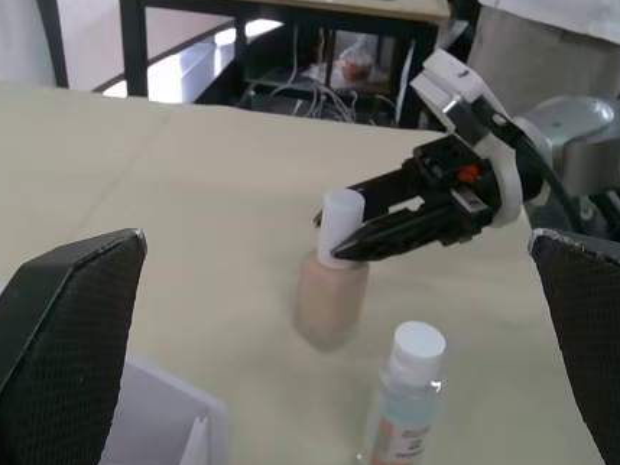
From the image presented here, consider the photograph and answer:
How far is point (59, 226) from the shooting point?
505 mm

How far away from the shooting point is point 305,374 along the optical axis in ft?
1.244

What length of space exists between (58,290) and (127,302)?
2.4 centimetres

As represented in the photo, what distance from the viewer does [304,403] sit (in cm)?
35.9

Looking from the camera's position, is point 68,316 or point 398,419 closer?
point 68,316

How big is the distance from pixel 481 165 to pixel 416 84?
63mm

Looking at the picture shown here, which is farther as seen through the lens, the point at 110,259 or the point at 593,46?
the point at 593,46

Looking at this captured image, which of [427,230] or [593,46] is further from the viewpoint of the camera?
[593,46]

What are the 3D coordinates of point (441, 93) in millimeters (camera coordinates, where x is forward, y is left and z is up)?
(327, -75, 81)

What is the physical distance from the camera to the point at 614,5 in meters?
0.932

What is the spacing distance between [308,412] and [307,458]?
0.103ft

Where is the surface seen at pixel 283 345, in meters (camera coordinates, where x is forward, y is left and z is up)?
(0.399, 0.019, -0.078)

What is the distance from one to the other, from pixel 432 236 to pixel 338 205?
6.2cm

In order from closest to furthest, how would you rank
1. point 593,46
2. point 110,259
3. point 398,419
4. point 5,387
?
point 5,387, point 110,259, point 398,419, point 593,46

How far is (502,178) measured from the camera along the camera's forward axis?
0.342 metres

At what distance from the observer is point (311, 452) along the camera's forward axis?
1.088 ft

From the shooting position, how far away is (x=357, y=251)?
1.175ft

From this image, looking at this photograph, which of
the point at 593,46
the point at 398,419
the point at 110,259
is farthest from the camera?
the point at 593,46

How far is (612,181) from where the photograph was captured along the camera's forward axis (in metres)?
0.372

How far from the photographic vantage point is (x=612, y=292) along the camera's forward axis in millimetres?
81

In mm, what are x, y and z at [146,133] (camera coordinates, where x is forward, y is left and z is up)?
(672, 197, 120)

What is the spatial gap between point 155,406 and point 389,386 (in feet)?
0.361

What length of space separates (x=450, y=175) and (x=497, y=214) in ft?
0.126
